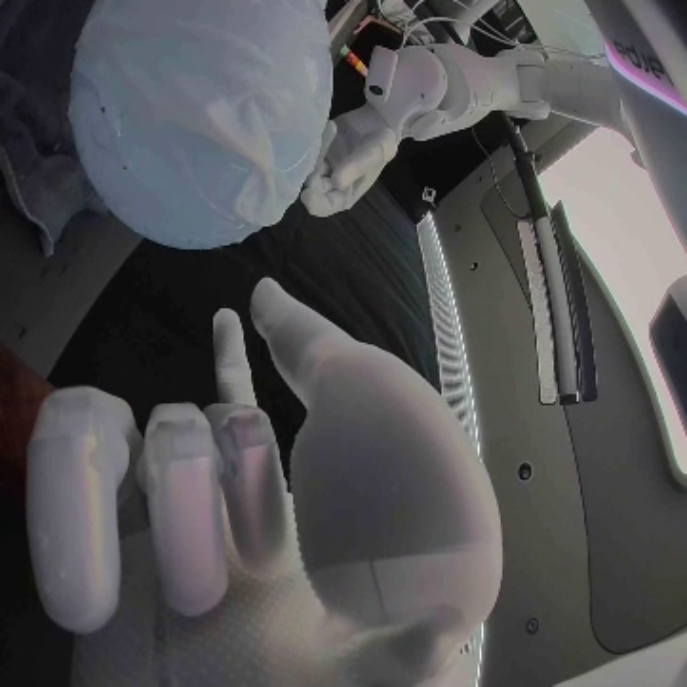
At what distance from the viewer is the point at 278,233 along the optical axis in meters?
1.001

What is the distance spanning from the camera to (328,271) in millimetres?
1166

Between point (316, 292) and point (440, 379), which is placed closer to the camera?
point (316, 292)

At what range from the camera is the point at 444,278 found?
2.075 m

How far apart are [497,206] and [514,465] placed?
1.610 metres

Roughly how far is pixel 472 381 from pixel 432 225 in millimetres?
1397

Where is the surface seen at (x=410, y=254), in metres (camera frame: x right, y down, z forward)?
(0.569, -0.601, 2.116)

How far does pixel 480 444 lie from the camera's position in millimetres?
1379

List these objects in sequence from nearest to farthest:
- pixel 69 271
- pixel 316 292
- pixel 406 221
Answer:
pixel 69 271
pixel 316 292
pixel 406 221

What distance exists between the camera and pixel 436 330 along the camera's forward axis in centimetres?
194.9

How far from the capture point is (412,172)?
2294mm

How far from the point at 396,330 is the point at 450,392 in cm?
55.5

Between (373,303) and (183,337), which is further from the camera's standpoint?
(373,303)

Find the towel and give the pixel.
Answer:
(23, 39)

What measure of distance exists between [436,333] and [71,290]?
2.031 meters

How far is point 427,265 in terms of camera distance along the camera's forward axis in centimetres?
228.3

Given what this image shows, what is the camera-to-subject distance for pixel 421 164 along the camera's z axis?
7.387 feet

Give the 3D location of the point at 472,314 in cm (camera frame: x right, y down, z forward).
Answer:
(93.5, -17.7, 175.7)
